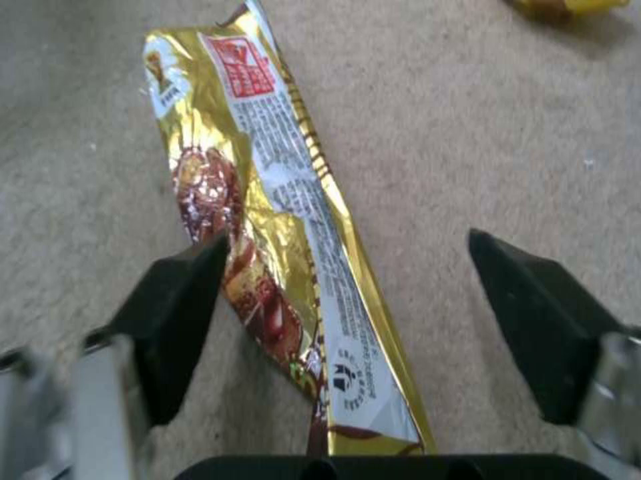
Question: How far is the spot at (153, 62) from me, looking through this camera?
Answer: about 18 cm

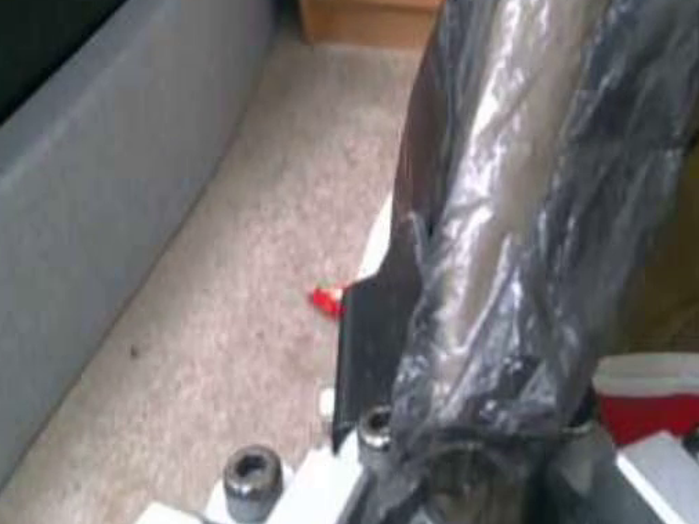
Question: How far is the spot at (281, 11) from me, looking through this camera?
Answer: about 105 cm

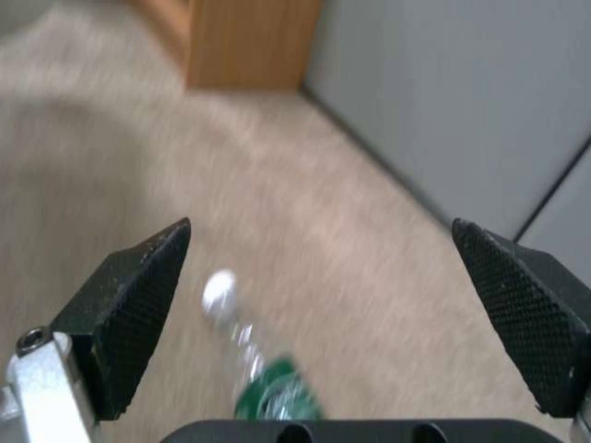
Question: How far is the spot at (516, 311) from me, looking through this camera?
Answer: about 9 cm

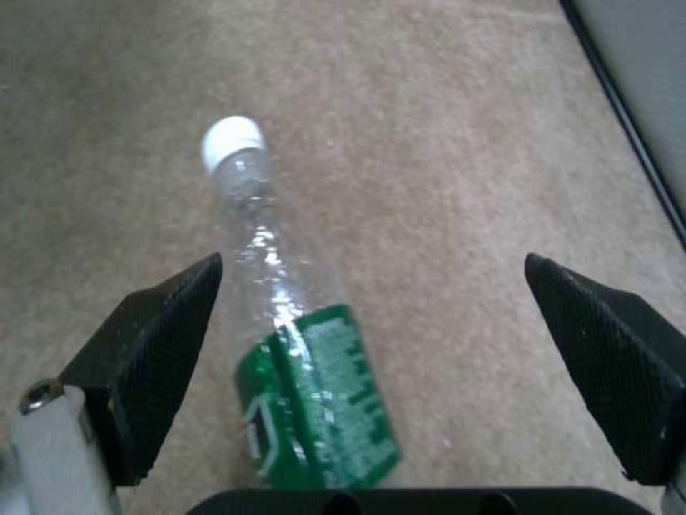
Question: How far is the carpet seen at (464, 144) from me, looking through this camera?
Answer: about 32 cm

